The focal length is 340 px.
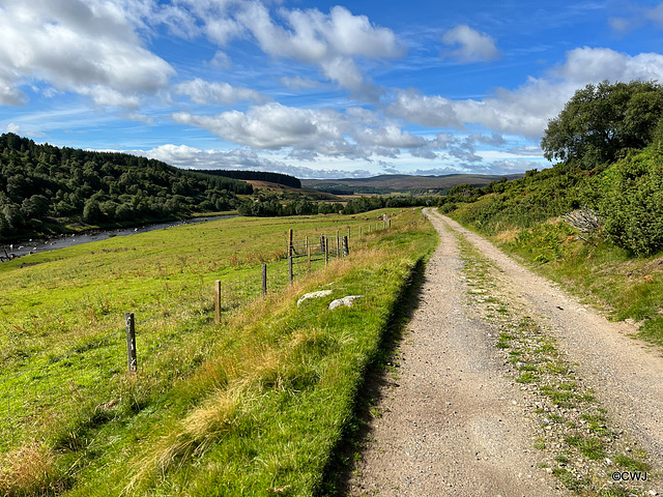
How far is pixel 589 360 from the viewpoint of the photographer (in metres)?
7.57

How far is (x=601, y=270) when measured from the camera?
13.2 meters

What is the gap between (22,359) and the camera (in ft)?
41.3

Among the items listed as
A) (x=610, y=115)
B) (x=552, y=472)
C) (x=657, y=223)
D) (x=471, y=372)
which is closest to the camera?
(x=552, y=472)

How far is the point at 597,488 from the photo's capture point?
4246mm

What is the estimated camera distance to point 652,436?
5086 mm

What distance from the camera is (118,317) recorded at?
17344 millimetres

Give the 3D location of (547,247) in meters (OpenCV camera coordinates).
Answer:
(11.92, -0.03, 18.61)

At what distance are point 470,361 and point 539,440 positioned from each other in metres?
2.70

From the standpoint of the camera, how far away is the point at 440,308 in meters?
11.8

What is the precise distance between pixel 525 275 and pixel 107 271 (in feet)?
125

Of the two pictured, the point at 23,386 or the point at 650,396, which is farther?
the point at 23,386

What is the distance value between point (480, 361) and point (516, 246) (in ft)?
57.4

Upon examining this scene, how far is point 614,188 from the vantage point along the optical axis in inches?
589

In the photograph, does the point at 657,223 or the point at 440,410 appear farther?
the point at 657,223

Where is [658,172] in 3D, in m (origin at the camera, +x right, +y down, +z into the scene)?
(12.80, -2.98, 13.20)

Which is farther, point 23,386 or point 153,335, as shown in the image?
point 153,335

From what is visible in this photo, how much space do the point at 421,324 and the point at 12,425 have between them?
417 inches

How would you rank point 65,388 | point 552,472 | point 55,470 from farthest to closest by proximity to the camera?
point 65,388, point 55,470, point 552,472

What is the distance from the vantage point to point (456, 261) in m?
20.3

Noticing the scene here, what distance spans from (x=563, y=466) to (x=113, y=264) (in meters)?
47.6

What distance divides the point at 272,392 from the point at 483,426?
3658mm

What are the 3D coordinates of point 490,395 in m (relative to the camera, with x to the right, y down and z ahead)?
(3.06, 2.82, 6.49)
